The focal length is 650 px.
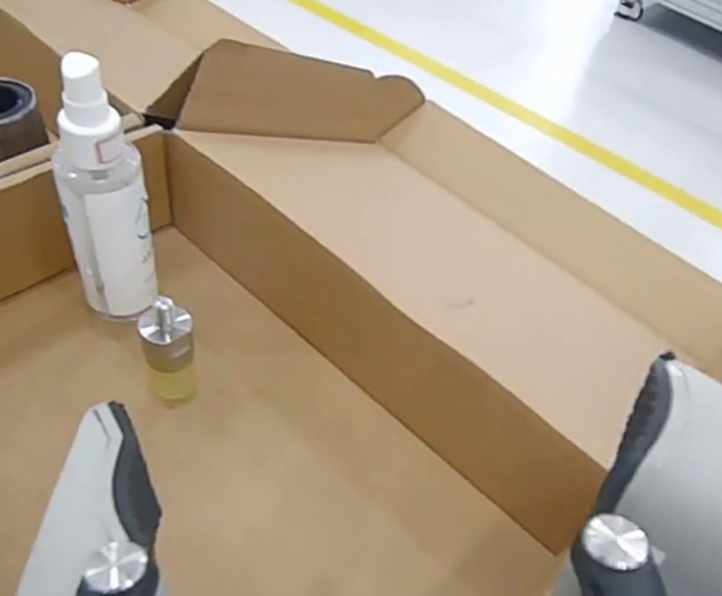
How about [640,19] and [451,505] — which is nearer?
[451,505]

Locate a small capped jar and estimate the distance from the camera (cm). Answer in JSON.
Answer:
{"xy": [168, 353], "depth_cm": 31.4}

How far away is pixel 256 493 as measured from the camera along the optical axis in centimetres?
30.8

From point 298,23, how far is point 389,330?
2.065 metres

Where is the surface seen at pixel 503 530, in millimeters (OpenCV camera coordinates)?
(70, 117, 309)

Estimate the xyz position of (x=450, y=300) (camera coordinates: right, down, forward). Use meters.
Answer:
(0.045, 0.001, 0.346)

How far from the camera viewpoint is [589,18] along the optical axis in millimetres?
2702

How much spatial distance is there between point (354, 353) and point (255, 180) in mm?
113

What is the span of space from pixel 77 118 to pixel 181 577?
0.678 ft

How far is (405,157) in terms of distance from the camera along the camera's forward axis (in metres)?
0.544

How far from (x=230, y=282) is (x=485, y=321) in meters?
0.163

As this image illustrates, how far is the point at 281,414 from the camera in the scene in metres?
0.343

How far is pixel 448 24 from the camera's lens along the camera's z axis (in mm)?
2400

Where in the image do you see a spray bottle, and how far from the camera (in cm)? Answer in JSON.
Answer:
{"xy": [108, 204], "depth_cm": 31.9}

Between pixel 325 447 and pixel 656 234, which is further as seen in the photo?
pixel 656 234

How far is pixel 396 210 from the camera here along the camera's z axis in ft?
1.417

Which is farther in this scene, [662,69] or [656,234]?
[662,69]

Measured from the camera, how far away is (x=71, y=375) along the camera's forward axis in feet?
1.128

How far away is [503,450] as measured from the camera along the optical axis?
11.96 inches
